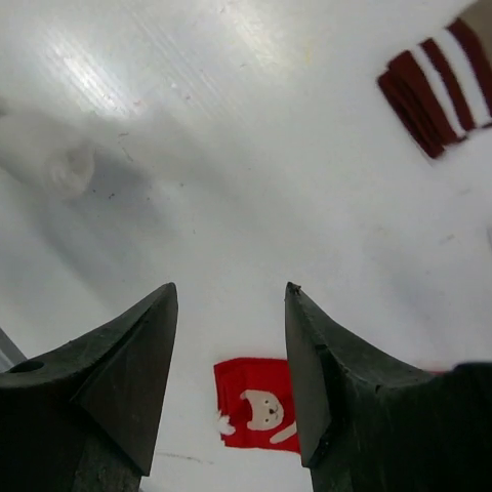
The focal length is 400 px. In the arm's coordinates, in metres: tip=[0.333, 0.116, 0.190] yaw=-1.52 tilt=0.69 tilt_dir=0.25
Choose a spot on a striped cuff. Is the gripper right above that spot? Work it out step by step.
Striped cuff: pixel (439, 84)
Going straight down, the gripper lands at: (276, 223)
Offset right in the image ~ 0.112 m
Offset up in the image ~ 0.100 m
Image right, in the arm's axes = (cos(yaw), sin(yaw)) = (cos(-1.52), sin(-1.52)) = (0.051, -0.999)
Image up, in the arm's axes = (-sin(yaw), cos(yaw)) = (0.999, 0.051)
Move = offset right * image right + offset up * image up = 0.112 * (0.051, -0.999) + 0.100 * (0.999, 0.051) = (0.106, -0.107) m
New position = tip + move = (0.333, 0.116) + (0.106, -0.107) = (0.439, 0.009) m
Length of the move = sqrt(0.106**2 + (-0.107)**2) = 0.151 m
Lined up (within 0.02 m)? 0.151 >= 0.02, so no
